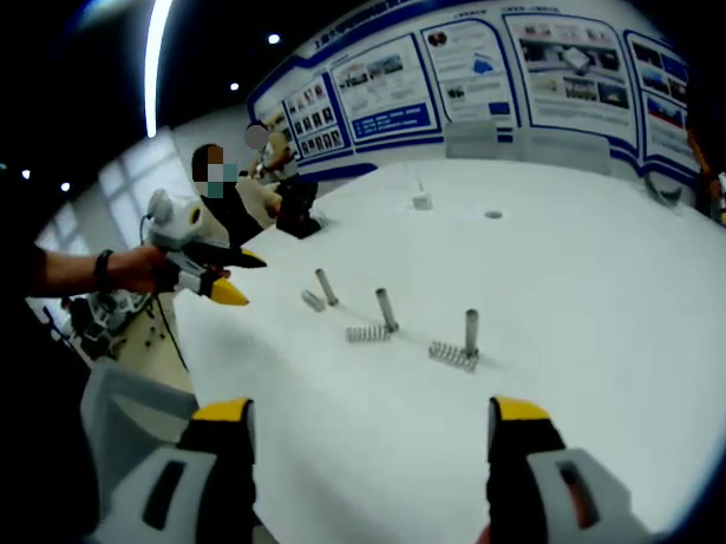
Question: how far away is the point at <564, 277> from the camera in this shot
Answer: The point at <564, 277> sits about 25.7 centimeters away.

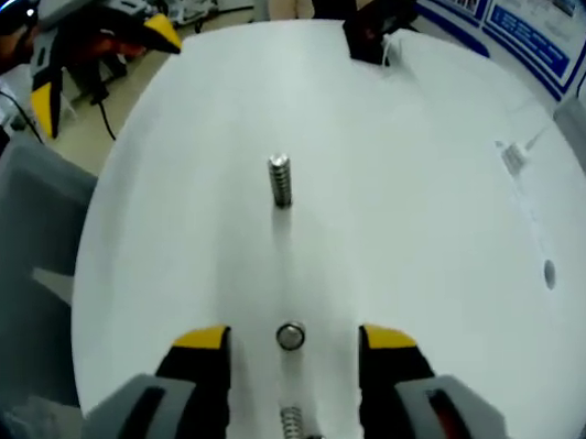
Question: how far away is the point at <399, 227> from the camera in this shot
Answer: The point at <399, 227> sits about 18.9 centimeters away.

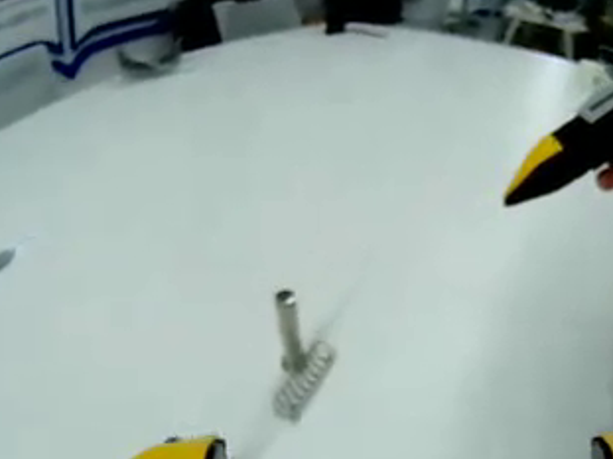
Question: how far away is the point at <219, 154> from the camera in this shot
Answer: The point at <219, 154> sits about 50.9 centimeters away.

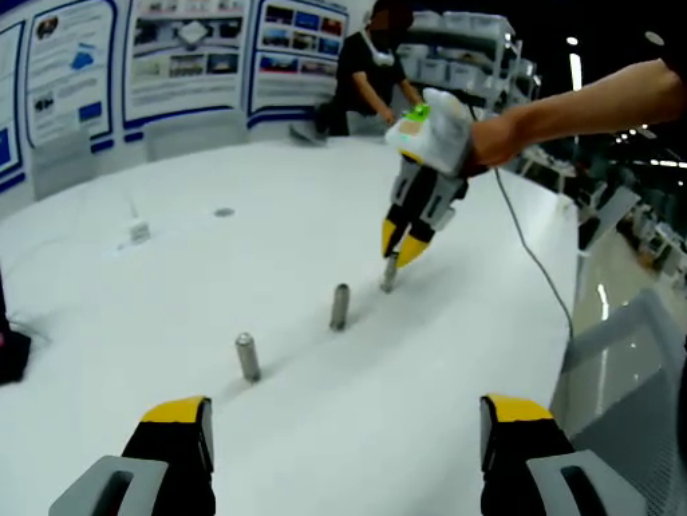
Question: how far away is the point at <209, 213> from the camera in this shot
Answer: The point at <209, 213> sits about 50.1 centimeters away.

